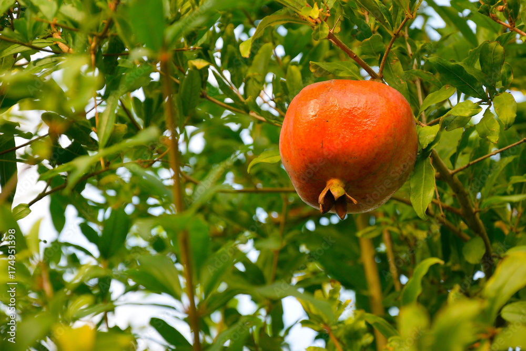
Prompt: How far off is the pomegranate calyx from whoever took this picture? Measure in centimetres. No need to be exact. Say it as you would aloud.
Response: forty-five centimetres

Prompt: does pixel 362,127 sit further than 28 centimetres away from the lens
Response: yes

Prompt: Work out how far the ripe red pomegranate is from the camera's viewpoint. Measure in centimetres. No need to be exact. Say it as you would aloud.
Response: forty-four centimetres

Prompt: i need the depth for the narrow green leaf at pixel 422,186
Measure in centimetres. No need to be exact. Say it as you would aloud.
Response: forty-seven centimetres

